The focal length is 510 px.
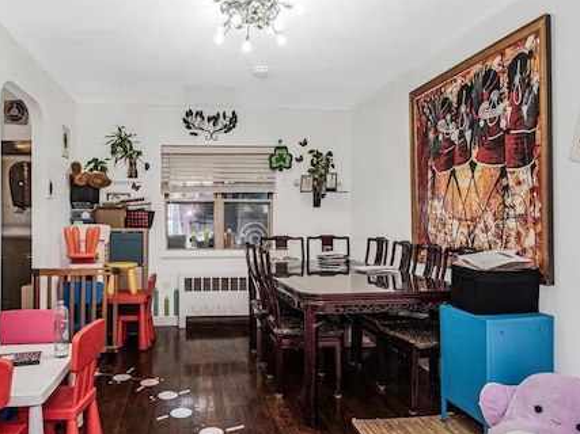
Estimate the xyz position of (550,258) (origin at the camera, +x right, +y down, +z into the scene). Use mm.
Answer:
(1354, 213, 2783)

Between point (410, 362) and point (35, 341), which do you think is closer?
point (35, 341)

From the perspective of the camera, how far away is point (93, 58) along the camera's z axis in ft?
12.9

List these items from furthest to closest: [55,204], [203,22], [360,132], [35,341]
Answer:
[360,132] > [55,204] > [203,22] > [35,341]

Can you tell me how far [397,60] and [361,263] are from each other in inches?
74.3

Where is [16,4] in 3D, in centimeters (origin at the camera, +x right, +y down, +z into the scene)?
(-160, -124, 287)

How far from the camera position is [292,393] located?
359 centimetres

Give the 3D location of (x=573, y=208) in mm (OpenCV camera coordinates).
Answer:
(1402, -47, 2645)

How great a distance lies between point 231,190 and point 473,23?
3195 millimetres

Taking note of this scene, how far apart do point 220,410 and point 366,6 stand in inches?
104

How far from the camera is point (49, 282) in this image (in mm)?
3660

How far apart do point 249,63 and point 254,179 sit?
1.90 meters

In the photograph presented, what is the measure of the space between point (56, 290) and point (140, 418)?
1350 mm

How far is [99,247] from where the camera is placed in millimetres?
4640

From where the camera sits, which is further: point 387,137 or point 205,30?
point 387,137

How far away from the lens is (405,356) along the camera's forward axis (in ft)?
11.3

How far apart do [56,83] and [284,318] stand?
2957 mm

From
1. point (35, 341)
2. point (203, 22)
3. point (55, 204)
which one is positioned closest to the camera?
point (35, 341)

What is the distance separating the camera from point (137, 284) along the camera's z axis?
5041 mm

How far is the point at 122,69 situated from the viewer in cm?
425

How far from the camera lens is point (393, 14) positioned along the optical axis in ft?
10.5

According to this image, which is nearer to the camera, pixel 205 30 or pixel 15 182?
pixel 205 30

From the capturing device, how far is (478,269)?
2.79 meters
